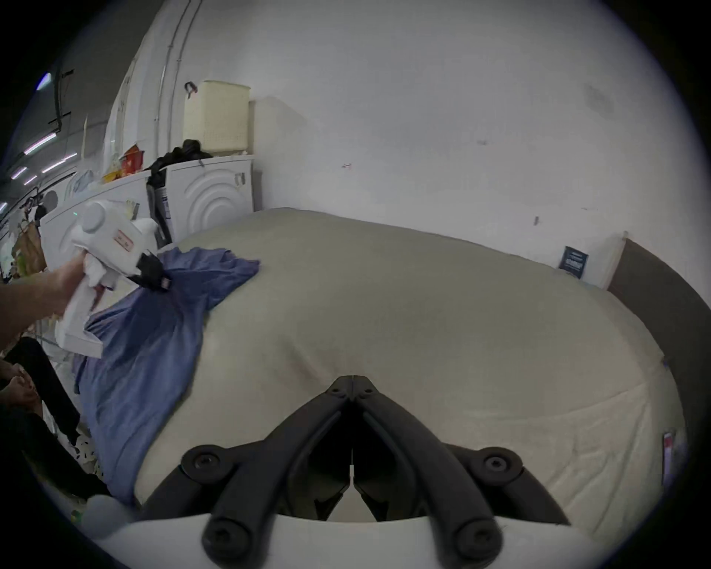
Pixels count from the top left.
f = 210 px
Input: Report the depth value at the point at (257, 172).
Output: In this image, the depth of the point at (257, 172) is roughly 1.184 metres.
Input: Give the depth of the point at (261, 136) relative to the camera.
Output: The scene depth at the point at (261, 136) is 1.048 metres.
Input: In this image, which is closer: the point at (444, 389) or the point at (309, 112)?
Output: For the point at (444, 389) versus the point at (309, 112), closer to the camera is the point at (444, 389).
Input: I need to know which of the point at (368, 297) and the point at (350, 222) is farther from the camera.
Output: Of the point at (368, 297) and the point at (350, 222), the camera is farther from the point at (350, 222).
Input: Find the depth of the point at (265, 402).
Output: From the viewpoint of this photo, the point at (265, 402) is 0.209 metres away.
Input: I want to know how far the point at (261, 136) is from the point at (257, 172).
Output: From the point at (261, 136) to the point at (257, 172) it is 0.254 metres.
